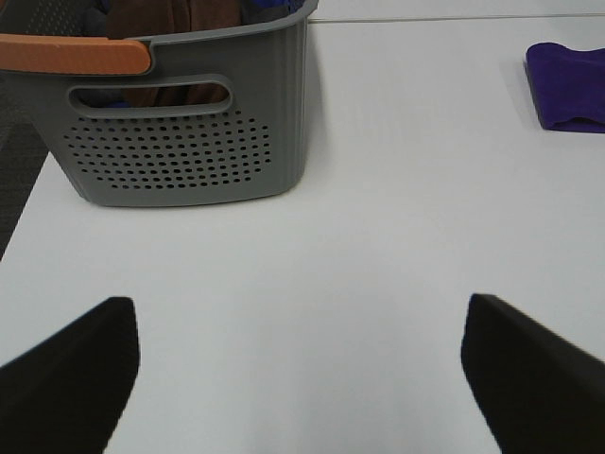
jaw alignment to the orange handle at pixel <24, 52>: left: 180 millimeters; up: 57 millimeters
